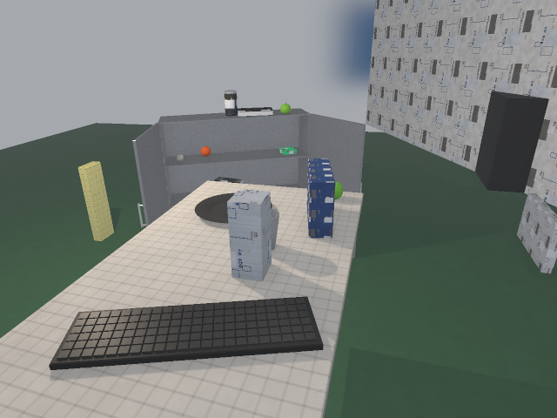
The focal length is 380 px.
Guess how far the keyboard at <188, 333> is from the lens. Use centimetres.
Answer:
About 63.7 cm.
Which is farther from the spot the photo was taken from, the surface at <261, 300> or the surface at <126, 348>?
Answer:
The surface at <261, 300>.
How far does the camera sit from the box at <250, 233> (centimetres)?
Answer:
About 76.6 cm.
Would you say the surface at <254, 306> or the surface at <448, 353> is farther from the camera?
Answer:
The surface at <448, 353>.
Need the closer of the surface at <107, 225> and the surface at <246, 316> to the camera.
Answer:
The surface at <246, 316>.
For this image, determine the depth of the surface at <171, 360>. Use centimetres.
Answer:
About 59.6 cm.
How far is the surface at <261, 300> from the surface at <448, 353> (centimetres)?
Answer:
About 116.1 cm.
